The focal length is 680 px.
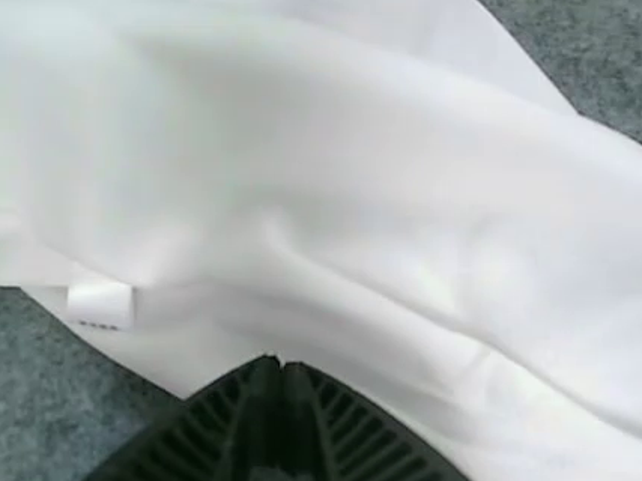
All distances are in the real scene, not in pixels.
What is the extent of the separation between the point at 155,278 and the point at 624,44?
0.140 m

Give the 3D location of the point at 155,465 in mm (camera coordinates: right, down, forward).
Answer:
(-23, 32, 98)

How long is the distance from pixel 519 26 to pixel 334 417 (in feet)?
0.430

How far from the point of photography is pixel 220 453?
0.102 metres

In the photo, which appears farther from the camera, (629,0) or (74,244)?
(629,0)

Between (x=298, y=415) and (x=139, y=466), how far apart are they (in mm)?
29

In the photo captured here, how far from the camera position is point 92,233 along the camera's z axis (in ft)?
0.488

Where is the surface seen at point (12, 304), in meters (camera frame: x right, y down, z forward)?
(-0.070, 0.015, 0.160)

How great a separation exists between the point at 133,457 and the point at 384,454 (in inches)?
1.42

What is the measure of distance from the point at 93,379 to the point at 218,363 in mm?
29

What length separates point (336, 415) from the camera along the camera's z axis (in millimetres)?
112

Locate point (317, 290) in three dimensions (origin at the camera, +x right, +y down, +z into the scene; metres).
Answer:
(-0.001, 0.011, 0.143)

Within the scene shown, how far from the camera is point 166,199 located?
0.490 feet

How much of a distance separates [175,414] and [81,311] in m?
0.047

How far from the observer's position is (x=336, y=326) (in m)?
0.142

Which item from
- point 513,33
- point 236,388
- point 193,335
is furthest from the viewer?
point 513,33

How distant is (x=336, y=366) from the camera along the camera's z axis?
142 millimetres

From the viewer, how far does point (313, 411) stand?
112 millimetres

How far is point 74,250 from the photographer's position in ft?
0.489

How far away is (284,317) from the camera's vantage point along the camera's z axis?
0.144 m

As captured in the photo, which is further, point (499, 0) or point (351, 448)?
point (499, 0)

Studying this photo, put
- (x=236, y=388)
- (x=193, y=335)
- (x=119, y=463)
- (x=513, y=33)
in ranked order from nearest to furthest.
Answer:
(x=119, y=463)
(x=236, y=388)
(x=193, y=335)
(x=513, y=33)

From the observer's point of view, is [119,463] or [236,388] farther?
[236,388]
